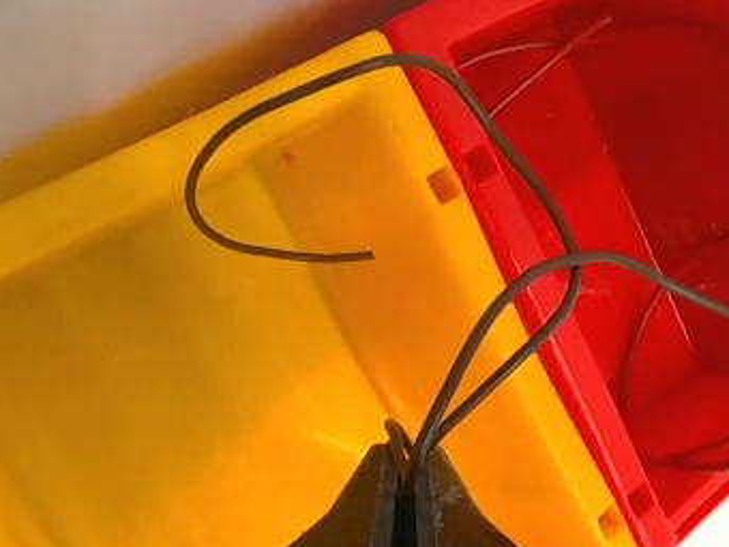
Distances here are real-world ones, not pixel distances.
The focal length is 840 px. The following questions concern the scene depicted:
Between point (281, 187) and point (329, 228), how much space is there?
20mm

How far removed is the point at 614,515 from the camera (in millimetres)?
194

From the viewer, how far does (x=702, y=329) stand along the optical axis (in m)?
0.295

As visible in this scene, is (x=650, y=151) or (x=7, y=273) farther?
(x=650, y=151)

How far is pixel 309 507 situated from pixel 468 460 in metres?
0.052

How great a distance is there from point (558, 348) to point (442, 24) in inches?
2.95

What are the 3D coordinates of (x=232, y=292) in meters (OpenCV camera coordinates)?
(-0.036, 0.006, 0.238)

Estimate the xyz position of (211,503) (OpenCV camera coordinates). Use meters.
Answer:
(-0.042, 0.063, 0.228)

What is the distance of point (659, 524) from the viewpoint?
19.7 cm

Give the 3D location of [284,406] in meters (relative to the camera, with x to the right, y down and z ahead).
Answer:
(-0.023, 0.038, 0.241)

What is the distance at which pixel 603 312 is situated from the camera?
0.287 meters

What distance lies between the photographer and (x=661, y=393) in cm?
29.5

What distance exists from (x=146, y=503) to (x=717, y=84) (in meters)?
0.202

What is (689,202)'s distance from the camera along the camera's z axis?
0.901 feet

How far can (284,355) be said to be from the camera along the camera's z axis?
0.242 meters

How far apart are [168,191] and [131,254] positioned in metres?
0.069

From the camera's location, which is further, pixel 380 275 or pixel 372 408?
pixel 372 408

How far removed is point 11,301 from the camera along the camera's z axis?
211mm

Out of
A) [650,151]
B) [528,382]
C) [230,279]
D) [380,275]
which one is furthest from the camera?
[650,151]

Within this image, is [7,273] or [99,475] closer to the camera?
[7,273]

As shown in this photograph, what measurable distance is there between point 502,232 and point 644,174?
0.120m

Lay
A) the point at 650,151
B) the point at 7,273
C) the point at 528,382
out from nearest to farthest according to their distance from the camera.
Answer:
the point at 7,273
the point at 528,382
the point at 650,151

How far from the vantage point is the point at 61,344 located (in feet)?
0.707
